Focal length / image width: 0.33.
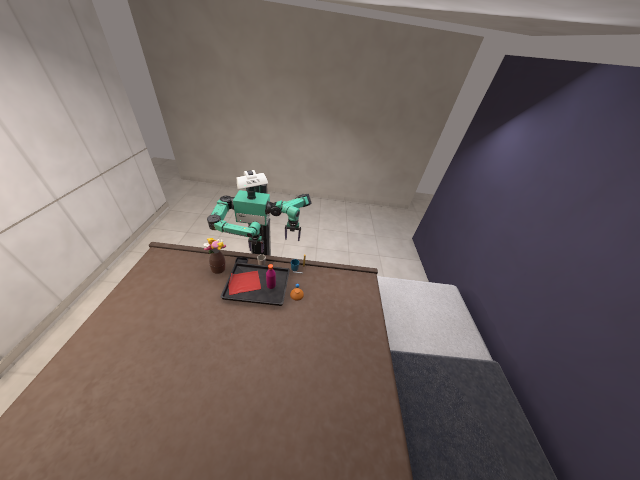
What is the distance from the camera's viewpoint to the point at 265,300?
162.7 centimetres

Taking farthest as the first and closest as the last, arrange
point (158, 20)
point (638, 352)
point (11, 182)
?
1. point (158, 20)
2. point (11, 182)
3. point (638, 352)

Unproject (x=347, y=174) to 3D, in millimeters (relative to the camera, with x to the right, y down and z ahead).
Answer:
(471, -1122, 3955)

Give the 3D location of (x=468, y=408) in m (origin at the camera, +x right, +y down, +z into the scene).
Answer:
(0.915, 1.039, 1.423)

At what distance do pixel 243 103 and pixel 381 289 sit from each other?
3.17m

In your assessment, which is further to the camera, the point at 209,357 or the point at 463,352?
the point at 463,352

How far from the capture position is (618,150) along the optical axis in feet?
4.12

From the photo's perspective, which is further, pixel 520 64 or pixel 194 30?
pixel 194 30

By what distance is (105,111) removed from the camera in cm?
231.9

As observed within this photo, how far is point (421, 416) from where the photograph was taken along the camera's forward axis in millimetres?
1362

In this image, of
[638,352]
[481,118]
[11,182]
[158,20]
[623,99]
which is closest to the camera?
[638,352]

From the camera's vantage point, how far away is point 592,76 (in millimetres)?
1423

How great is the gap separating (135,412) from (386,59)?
3.99m

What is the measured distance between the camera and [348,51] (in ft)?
9.47

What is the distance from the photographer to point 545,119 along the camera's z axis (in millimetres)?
1692

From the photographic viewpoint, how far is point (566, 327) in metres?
1.40

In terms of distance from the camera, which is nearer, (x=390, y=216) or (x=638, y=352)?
(x=638, y=352)

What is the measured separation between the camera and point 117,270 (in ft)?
8.47

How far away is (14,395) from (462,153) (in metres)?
4.50

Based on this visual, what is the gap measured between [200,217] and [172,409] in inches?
110.15

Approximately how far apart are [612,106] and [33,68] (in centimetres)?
384.3

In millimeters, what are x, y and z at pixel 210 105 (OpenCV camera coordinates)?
(-1595, -1959, 3361)

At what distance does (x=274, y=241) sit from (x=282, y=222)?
0.45 m
